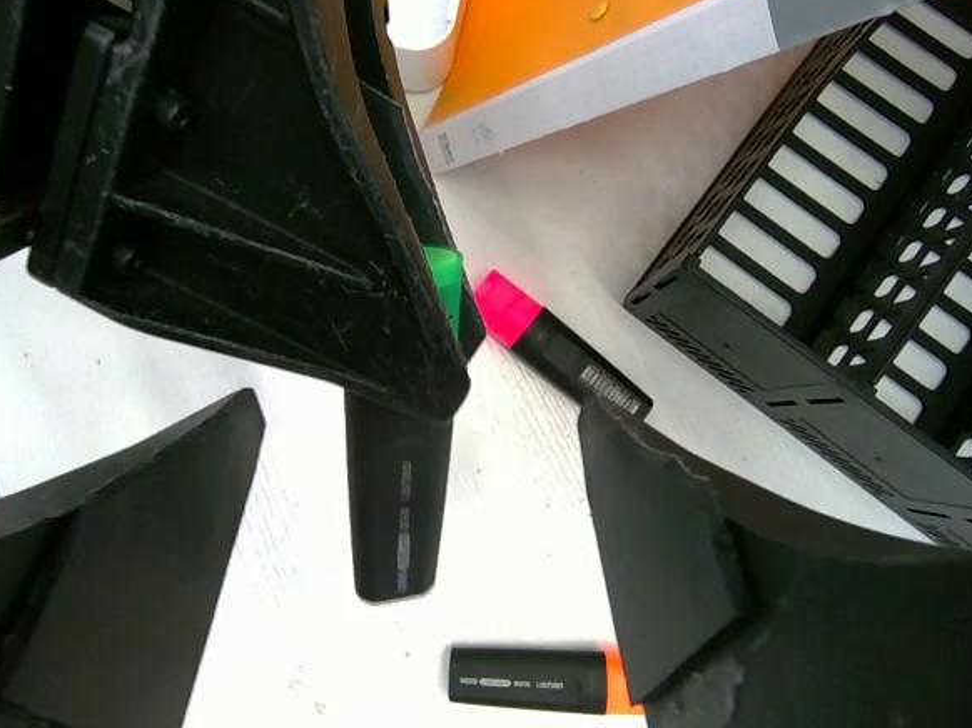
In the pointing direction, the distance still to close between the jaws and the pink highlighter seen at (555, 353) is 115 mm.
